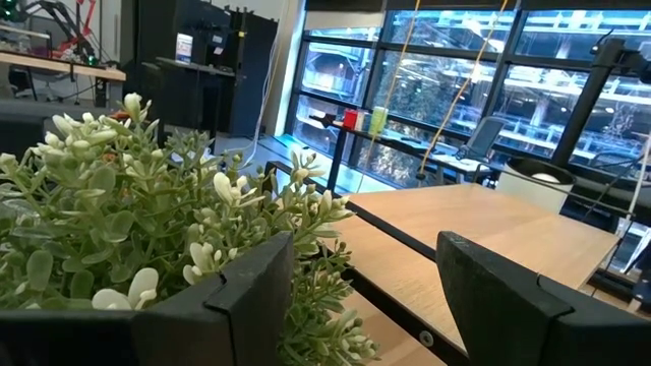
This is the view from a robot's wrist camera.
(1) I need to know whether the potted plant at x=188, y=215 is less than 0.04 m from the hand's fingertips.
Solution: no
